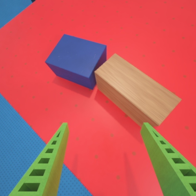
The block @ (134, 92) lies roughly 6.5 cm from the fingertips.
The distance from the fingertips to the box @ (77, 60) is 12.7 cm.
